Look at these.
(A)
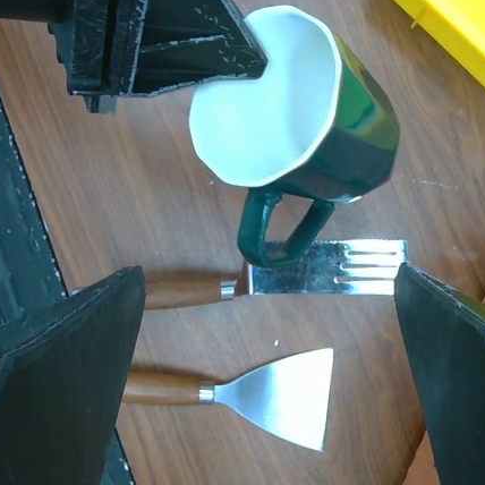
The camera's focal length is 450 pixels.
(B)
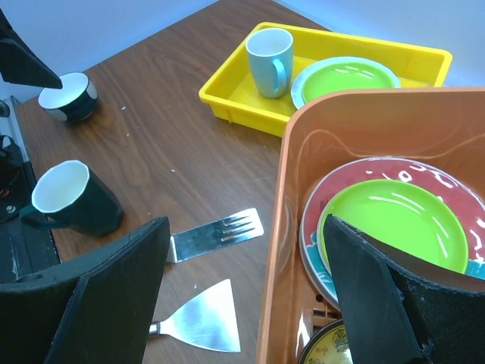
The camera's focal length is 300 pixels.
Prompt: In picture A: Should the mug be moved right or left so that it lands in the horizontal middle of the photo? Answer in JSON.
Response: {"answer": "left"}

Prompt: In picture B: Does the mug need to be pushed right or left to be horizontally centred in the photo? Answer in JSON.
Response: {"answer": "right"}

